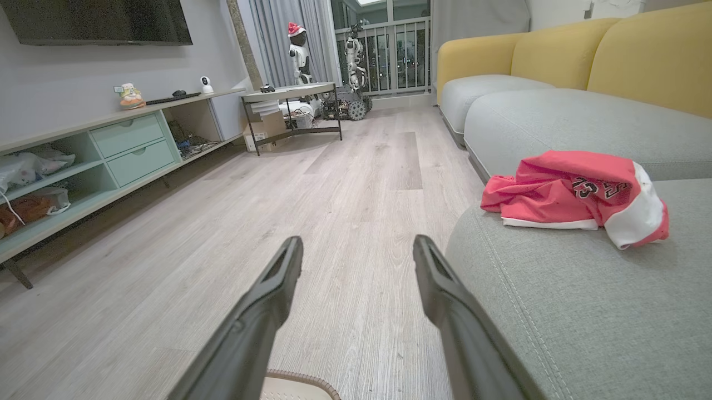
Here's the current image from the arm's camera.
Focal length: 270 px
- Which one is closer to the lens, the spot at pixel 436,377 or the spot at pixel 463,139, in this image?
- The spot at pixel 436,377
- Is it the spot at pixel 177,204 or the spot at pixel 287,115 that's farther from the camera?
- The spot at pixel 287,115
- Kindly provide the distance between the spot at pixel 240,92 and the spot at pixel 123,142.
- 1.18 m
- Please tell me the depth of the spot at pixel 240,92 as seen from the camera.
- 2.37 m
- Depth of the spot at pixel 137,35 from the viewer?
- 1.81 m
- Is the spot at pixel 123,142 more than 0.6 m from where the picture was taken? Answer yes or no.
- Yes
